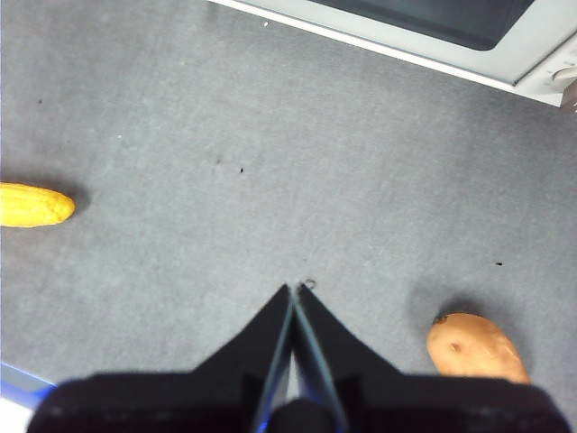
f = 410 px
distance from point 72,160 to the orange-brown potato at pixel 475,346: 39.5 centimetres
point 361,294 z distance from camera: 36.9 centimetres
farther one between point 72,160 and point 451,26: point 72,160
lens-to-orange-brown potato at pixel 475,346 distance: 30.8 centimetres
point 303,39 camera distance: 38.3 centimetres
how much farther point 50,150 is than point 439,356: 7.5 centimetres
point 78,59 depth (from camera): 40.1 centimetres
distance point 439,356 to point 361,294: 8.1 centimetres
